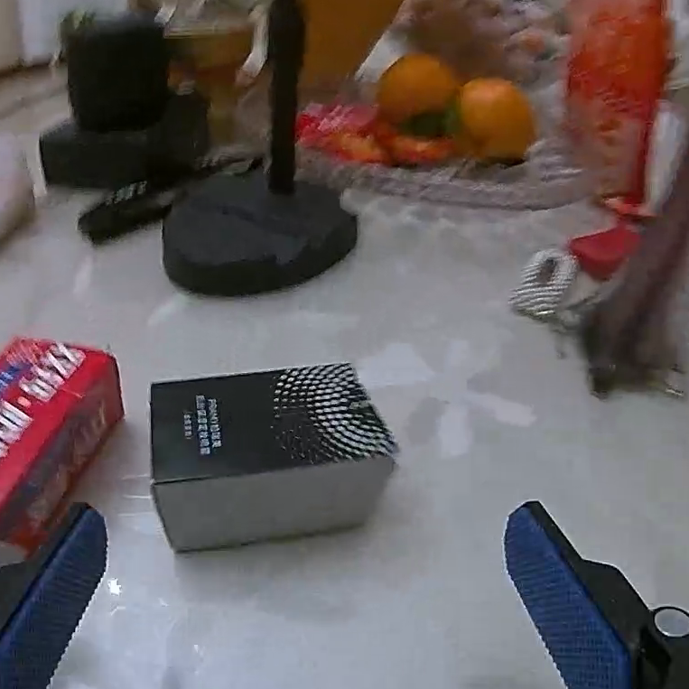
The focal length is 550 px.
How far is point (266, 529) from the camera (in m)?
0.167
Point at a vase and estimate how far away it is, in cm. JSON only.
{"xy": [627, 330], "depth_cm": 23.1}
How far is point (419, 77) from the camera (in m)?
0.395
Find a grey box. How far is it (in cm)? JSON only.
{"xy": [286, 451], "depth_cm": 15.1}
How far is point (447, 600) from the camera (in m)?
0.159
